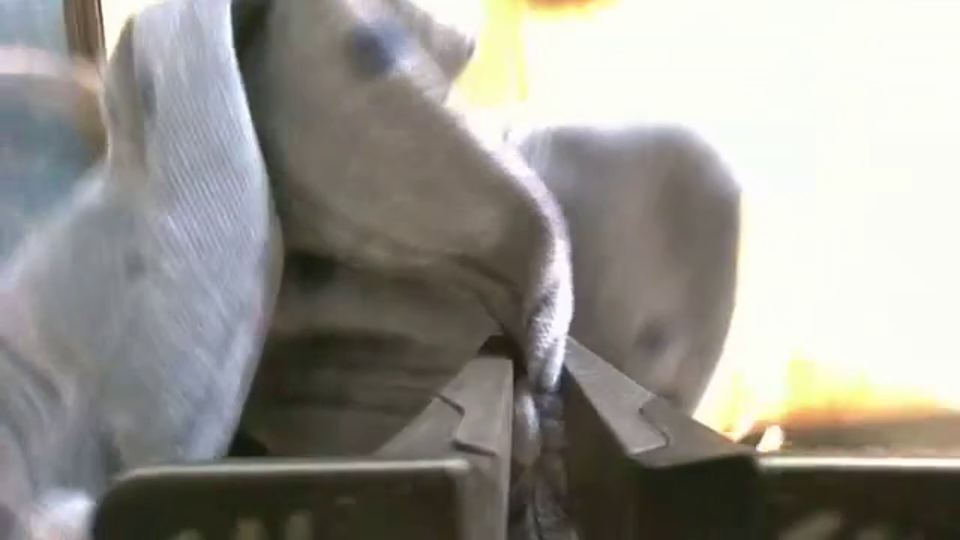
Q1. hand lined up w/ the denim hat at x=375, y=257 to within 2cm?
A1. nope

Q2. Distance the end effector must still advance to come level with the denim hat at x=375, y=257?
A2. 1.9cm

